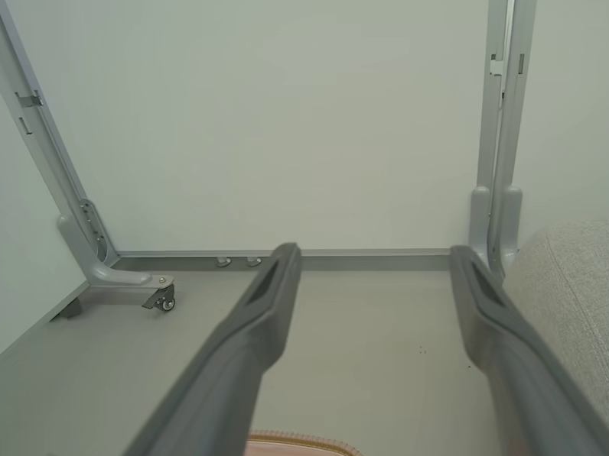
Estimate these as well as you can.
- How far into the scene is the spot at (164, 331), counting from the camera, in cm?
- The spot at (164, 331) has a depth from the camera of 90cm.
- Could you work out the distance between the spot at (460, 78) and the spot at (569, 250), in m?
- From the spot at (460, 78) to the spot at (569, 250) it is 0.44m.
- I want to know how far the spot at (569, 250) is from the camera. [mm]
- Seen from the camera, the spot at (569, 250) lies at a depth of 377mm.
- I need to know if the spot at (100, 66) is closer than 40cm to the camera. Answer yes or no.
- No.
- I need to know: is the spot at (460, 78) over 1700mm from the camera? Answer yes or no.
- No.
